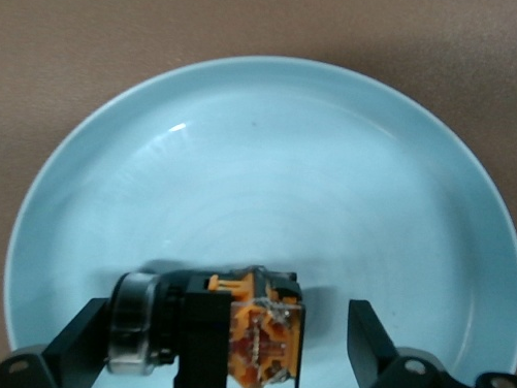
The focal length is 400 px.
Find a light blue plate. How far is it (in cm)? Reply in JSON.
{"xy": [280, 163], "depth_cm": 14.9}
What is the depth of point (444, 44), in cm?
14.4
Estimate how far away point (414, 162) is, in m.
0.142
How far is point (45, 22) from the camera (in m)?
0.148
